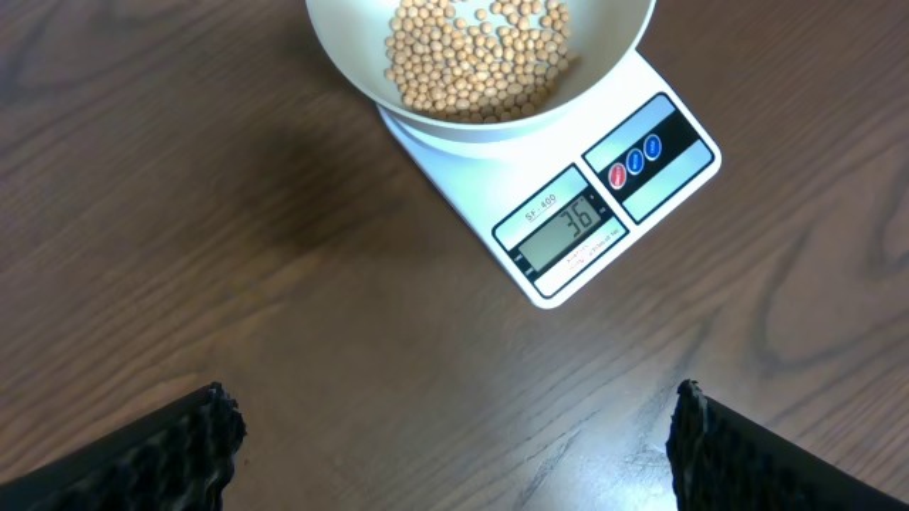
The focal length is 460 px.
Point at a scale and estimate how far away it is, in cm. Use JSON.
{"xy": [560, 192], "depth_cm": 28.6}
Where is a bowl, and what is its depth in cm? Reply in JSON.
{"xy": [607, 23], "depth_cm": 24.0}
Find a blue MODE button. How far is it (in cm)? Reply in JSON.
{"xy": [651, 142], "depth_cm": 28.9}
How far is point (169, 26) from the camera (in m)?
0.33
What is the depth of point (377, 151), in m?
0.31
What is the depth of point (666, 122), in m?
0.29
